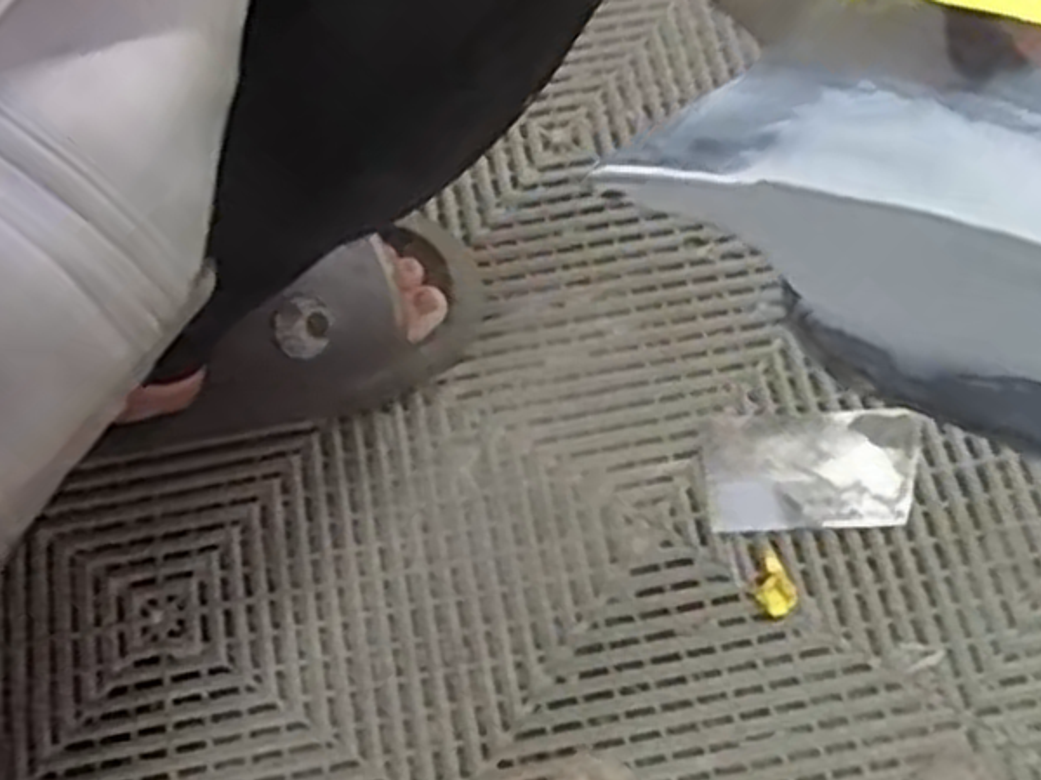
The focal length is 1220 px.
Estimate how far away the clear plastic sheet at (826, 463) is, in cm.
70.7
